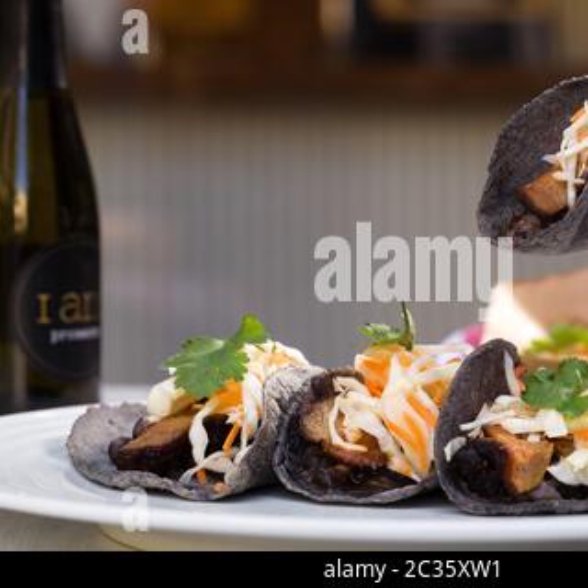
**Question:** Which one is more in the foreground, pixel [397, 388] or pixel [57, 184]?
**Answer:** pixel [397, 388]

**Question:** Looking at this photo, what's the depth of pixel [438, 383]?
**Answer:** 35.9 inches

**Question:** Estimate depth: the taco filling at [566, 438].
**Answer:** 34.3 inches

